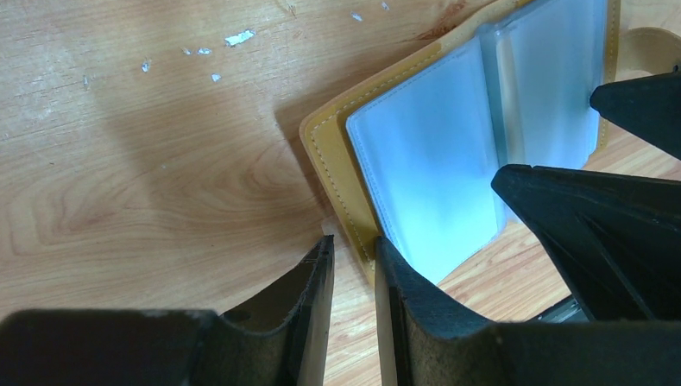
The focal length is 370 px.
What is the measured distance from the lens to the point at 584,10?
0.15 meters

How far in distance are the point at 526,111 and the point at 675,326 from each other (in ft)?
0.45

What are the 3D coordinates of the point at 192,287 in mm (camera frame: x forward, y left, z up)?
(135, 53, -34)

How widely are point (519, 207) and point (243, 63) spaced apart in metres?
0.11

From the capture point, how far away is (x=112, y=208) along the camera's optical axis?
11.3 centimetres

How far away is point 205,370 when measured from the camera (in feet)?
0.10

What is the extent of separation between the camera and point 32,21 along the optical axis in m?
0.09

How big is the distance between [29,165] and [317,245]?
0.08m

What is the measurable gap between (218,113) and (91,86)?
32 mm

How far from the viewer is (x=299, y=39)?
0.382ft

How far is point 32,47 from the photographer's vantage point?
0.302ft

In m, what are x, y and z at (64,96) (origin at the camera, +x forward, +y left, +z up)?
(0.098, 0.071, 0.025)

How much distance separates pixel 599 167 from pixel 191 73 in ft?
0.74

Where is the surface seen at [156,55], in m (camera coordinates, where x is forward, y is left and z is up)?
(0.103, 0.050, 0.037)

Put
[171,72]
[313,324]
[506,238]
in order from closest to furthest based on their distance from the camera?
1. [313,324]
2. [171,72]
3. [506,238]

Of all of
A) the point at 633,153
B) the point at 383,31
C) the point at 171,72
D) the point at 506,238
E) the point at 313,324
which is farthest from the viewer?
the point at 633,153

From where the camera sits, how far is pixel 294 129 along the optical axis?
12.7 centimetres

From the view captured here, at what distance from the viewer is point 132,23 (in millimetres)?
98

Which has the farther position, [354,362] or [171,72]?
[354,362]

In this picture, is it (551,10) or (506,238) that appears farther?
(506,238)

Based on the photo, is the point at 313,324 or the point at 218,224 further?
the point at 218,224

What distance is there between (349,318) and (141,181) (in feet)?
0.35

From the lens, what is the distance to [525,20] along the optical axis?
0.13m
